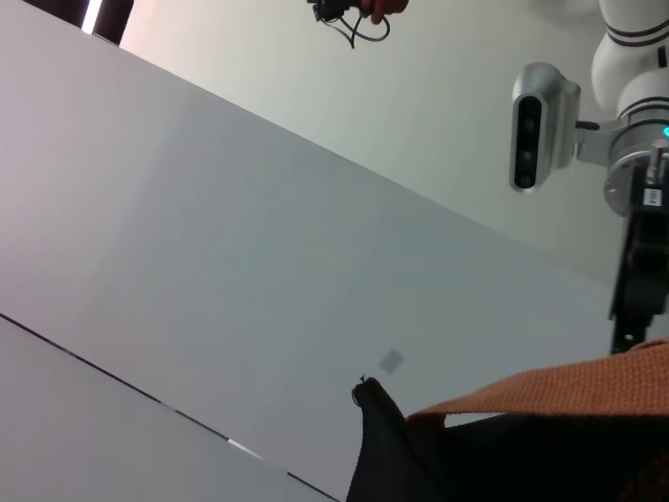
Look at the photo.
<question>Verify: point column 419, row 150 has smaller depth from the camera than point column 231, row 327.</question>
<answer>no</answer>
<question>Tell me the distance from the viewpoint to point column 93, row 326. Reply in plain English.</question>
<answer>Approximately 847 mm.</answer>
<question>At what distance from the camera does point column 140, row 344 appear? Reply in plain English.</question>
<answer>840 mm, roughly.</answer>
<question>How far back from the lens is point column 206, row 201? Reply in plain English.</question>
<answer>Somewhere near 827 mm.</answer>
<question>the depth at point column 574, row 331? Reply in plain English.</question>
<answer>772 mm, roughly.</answer>
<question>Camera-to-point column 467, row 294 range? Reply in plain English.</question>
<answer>It's roughly 787 mm from the lens.</answer>
